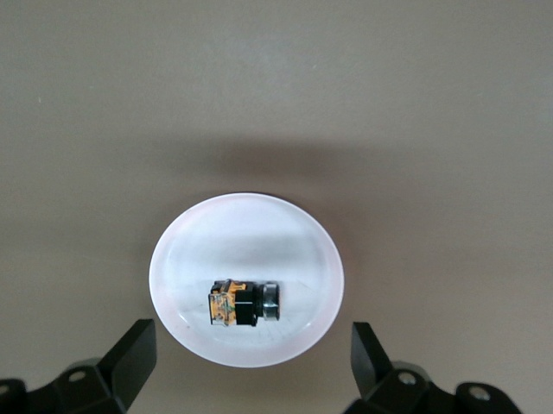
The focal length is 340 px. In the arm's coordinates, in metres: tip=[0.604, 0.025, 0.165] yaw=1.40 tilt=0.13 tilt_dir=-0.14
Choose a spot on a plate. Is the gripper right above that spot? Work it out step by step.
Plate: pixel (250, 233)
Going straight down, the gripper lands at: (264, 230)
Gap right in the picture ~ -0.014 m
Gap up in the picture ~ -0.002 m
Picture right, in the arm's axes = (cos(yaw), sin(yaw)) = (cos(1.40), sin(1.40)) = (0.170, 0.985)
Picture up, in the arm's axes = (-sin(yaw), cos(yaw)) = (-0.985, 0.170)
Move = gap right * picture right + gap up * picture up = -0.014 * (0.170, 0.985) + (-0.002) * (-0.985, 0.170) = (0.000, -0.014) m
Goal = tip + move = (0.604, 0.025) + (0.000, -0.014) = (0.604, 0.011) m
Distance to move = sqrt(0.000**2 + (-0.014)**2) = 0.014 m
Lined up (within 0.02 m)? 0.014 < 0.02, so yes
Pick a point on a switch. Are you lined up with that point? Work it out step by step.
Switch: pixel (238, 304)
Going straight down, the gripper lands at: (264, 230)
Gap right in the picture ~ -0.026 m
Gap up in the picture ~ -0.062 m
Picture right, in the arm's axes = (cos(yaw), sin(yaw)) = (cos(1.40), sin(1.40)) = (0.170, 0.985)
Picture up, in the arm's axes = (-sin(yaw), cos(yaw)) = (-0.985, 0.170)
Move = gap right * picture right + gap up * picture up = -0.026 * (0.170, 0.985) + (-0.062) * (-0.985, 0.170) = (0.057, -0.036) m
Goal = tip + move = (0.604, 0.025) + (0.057, -0.036) = (0.661, -0.011) m
Distance to move = sqrt(0.057**2 + (-0.036)**2) = 0.067 m
Lined up (within 0.02 m)? 0.067 >= 0.02, so no
